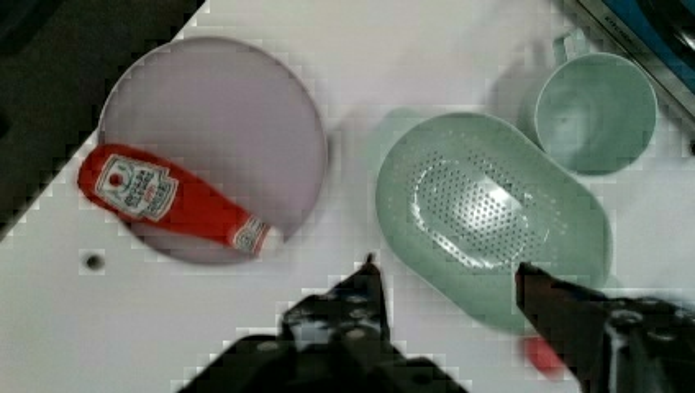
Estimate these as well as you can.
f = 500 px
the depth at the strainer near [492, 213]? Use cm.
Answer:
I'd estimate 52.9 centimeters.
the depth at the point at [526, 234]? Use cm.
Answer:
I'd estimate 52.7 centimeters.
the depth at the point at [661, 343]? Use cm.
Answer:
I'd estimate 10.7 centimeters.
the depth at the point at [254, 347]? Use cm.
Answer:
I'd estimate 10.3 centimeters.
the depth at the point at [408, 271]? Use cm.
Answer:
I'd estimate 57.5 centimeters.
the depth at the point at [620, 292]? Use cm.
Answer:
I'd estimate 57.7 centimeters.
